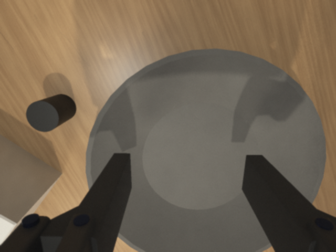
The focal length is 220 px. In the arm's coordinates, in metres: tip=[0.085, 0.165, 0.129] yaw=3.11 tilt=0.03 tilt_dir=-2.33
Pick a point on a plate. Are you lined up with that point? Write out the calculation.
Plate: at (204, 148)
Where the gripper would land: (182, 148)
Gap right in the picture ≈ 0.016 m
Gap up in the picture ≈ 0.001 m
Picture right, in the arm's axes = (cos(yaw), sin(yaw)) = (cos(3.11), sin(3.11)) = (-1.000, 0.032)
Picture up, in the arm's axes = (-sin(yaw), cos(yaw)) = (-0.032, -1.000)
Move = gap right × picture right + gap up × picture up = 0.016 × (-1.000, 0.032) + 0.001 × (-0.032, -1.000) = (-0.016, 0.000) m
Goal = tip + move = (0.085, 0.165) + (-0.016, 0.000) = (0.069, 0.165) m
Length of the move = √((-0.016)² + 0.000²) = 0.016 m
Lined up (within 0.02 m)? 0.016 < 0.02, so yes
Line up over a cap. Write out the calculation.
Cap: at (50, 112)
Where the gripper would land: (182, 148)
Gap right in the picture ≈ -0.074 m
Gap up in the picture ≈ 0.030 m
Picture right, in the arm's axes = (cos(yaw), sin(yaw)) = (cos(3.11), sin(3.11)) = (-1.000, 0.032)
Picture up, in the arm's axes = (-sin(yaw), cos(yaw)) = (-0.032, -1.000)
Move = gap right × picture right + gap up × picture up = -0.074 × (-1.000, 0.032) + 0.030 × (-0.032, -1.000) = (0.073, -0.032) m
Goal = tip + move = (0.085, 0.165) + (0.073, -0.032) = (0.158, 0.133) m
Length of the move = √(0.073² + (-0.032)²) = 0.080 m
Lined up already (within 0.02 m)? 0.080 ≥ 0.02, so no
